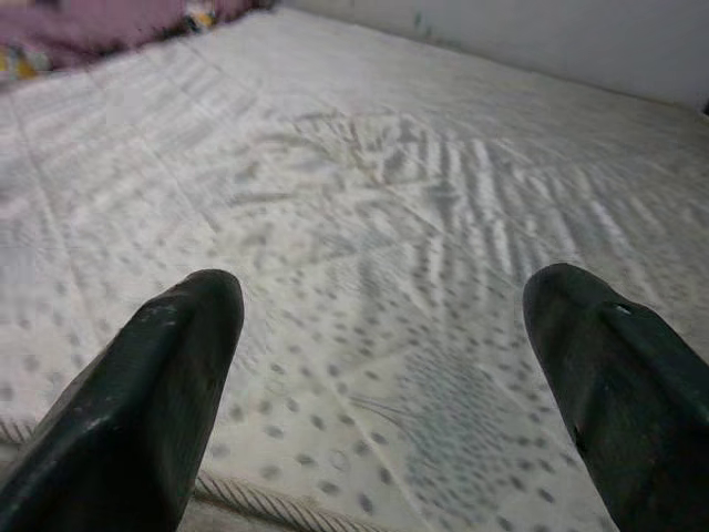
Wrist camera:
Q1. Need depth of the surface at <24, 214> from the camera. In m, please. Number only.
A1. 0.323

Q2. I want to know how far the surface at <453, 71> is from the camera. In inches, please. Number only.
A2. 39.3

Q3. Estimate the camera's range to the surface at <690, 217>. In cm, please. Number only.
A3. 59.5

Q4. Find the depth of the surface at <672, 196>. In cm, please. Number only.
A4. 64.5

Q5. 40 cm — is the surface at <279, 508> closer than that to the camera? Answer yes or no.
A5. Yes.

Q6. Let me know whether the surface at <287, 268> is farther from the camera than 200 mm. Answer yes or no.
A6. Yes.

